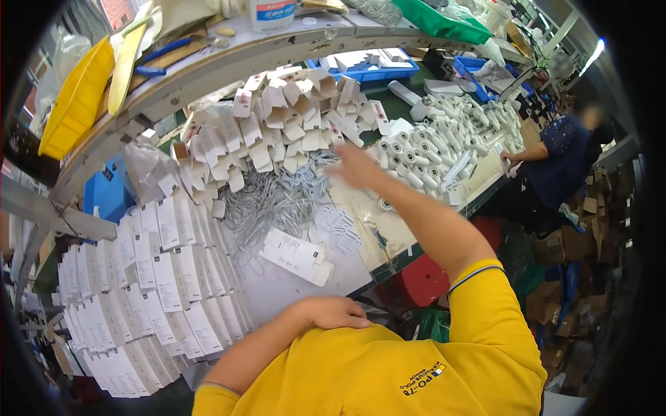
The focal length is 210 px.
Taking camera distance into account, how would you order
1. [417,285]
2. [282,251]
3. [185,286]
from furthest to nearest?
[417,285] > [282,251] > [185,286]

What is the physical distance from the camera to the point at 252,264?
62.5cm

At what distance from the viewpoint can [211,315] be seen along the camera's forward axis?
0.379 m

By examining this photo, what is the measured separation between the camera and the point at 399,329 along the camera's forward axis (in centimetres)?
42.0

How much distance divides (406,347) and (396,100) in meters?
0.926

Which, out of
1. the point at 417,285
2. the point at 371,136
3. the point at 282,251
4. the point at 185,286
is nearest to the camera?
the point at 185,286

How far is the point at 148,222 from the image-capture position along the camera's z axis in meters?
0.387

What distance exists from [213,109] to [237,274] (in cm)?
57.8

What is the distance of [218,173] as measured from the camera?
52.3 centimetres

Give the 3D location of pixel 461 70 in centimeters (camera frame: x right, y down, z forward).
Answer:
(93.2, -93.1, 96.0)

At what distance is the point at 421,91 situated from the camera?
34.66 inches

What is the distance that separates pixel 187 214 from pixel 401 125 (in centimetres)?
80.4

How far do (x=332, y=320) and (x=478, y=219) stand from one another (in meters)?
1.123

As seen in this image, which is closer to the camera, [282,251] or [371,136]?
[282,251]

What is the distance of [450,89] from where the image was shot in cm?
88.1

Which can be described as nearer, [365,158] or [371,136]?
[365,158]

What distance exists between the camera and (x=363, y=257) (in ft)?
2.146

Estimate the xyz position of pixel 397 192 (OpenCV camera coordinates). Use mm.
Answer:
(138, -32, 372)

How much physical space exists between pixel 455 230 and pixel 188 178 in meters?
0.622

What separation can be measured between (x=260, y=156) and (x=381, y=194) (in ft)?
1.158

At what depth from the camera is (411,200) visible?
352 mm

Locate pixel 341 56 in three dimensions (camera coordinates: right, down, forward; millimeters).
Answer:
(87, -684, 767)
